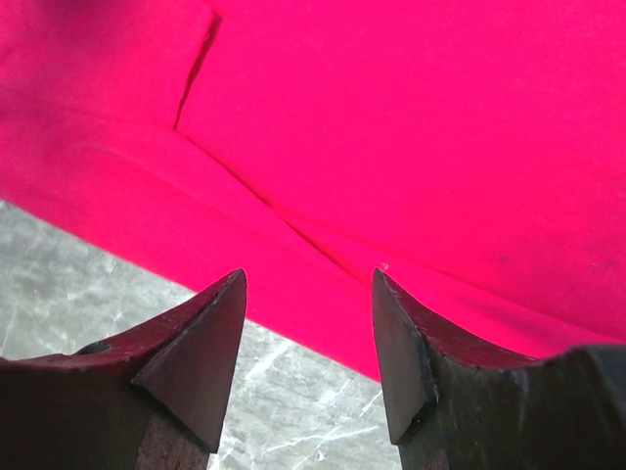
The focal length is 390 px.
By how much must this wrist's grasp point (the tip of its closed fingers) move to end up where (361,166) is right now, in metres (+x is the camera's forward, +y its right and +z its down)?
(0.123, 0.034, -0.065)

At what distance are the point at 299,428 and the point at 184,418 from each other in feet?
0.80

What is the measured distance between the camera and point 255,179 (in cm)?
29.2

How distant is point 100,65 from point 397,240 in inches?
11.02

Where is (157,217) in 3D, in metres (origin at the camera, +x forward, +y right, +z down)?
(0.313, -0.133, -0.012)

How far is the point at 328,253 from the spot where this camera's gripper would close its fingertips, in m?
0.13

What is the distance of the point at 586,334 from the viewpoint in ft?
0.80

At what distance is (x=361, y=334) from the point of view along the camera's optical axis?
0.917 ft

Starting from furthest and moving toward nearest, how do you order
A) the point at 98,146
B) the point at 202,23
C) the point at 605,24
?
1. the point at 98,146
2. the point at 202,23
3. the point at 605,24

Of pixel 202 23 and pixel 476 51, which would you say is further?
pixel 202 23

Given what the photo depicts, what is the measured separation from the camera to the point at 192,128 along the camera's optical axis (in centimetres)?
30.1

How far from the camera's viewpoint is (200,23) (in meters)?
0.29

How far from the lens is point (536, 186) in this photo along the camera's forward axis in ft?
0.81

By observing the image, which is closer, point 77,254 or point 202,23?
point 202,23

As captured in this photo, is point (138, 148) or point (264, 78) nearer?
point (264, 78)

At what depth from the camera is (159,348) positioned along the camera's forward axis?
0.08m

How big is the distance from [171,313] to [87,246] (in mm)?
291

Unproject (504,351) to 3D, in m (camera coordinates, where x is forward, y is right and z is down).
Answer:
(0.076, 0.036, 0.023)

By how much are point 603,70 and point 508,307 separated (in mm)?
159

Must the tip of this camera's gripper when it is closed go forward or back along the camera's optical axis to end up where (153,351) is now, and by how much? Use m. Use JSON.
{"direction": "back", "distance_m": 0.075}

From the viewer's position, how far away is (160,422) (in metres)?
0.07

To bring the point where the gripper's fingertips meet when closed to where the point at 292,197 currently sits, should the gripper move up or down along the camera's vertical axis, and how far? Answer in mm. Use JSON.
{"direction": "up", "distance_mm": 45}

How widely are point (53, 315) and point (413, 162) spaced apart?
1.140 feet

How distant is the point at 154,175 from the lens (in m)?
0.31

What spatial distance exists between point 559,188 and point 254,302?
22.6 centimetres

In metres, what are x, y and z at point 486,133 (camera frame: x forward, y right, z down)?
(0.252, 0.109, -0.065)

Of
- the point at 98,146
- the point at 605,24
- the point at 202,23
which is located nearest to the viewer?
the point at 605,24
